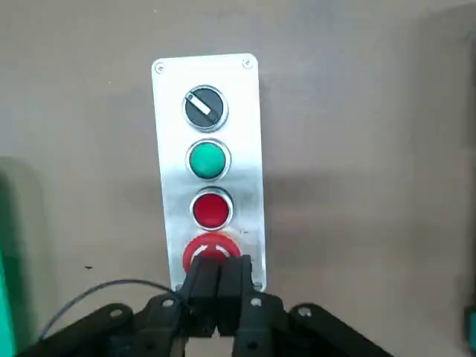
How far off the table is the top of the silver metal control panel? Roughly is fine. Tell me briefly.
The top of the silver metal control panel is 9cm above the table.
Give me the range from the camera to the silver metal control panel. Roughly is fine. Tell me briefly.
The silver metal control panel lies at roughly 18cm from the camera.
